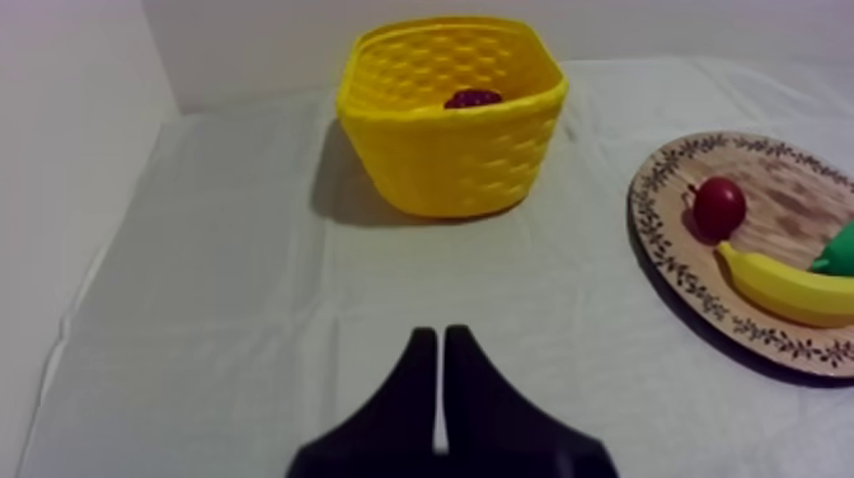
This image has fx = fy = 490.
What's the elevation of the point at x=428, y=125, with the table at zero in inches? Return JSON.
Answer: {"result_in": 4.2}
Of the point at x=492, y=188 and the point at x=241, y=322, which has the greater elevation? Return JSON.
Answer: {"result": "point at x=492, y=188"}
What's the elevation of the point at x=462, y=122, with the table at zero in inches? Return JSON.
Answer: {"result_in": 4.2}
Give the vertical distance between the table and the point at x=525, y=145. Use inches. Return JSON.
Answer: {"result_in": 2.8}
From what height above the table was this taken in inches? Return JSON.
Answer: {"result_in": 11.3}
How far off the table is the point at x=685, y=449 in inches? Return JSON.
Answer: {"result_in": 0.0}
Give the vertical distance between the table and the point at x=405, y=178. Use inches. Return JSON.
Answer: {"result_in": 2.0}
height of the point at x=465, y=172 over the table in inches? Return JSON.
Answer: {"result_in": 2.2}
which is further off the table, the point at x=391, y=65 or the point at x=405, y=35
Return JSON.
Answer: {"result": "point at x=405, y=35"}
